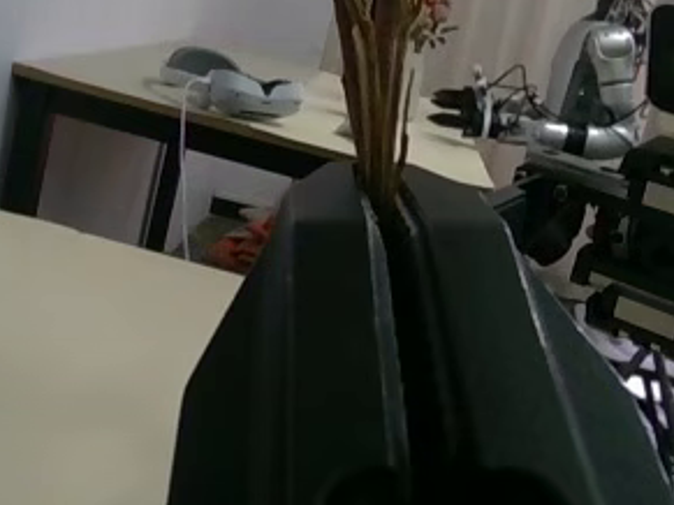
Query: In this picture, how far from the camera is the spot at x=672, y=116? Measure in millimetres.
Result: 256 mm.
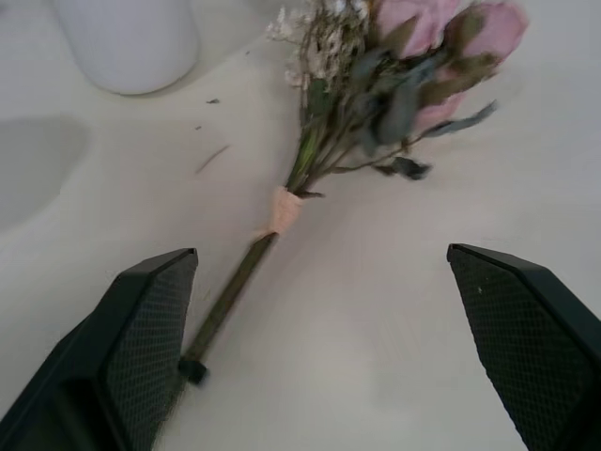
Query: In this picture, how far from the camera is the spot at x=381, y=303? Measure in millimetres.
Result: 172 mm.
